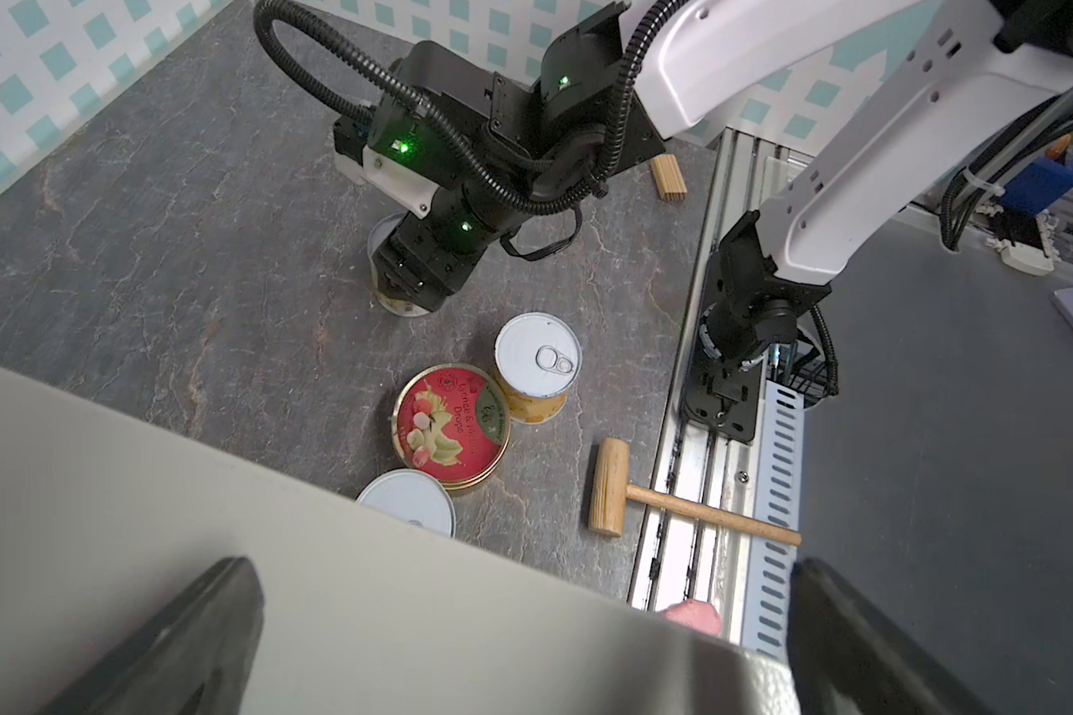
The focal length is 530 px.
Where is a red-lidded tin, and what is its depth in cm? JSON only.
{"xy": [451, 426], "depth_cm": 43.9}
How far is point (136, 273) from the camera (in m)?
0.519
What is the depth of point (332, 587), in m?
0.102
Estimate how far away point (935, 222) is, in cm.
67.8
